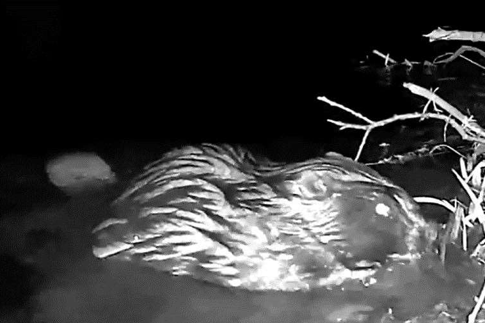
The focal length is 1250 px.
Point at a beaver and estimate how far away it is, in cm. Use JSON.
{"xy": [262, 220], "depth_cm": 230.5}
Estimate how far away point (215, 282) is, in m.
2.24
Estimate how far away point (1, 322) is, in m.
2.15
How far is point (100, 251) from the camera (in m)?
2.29
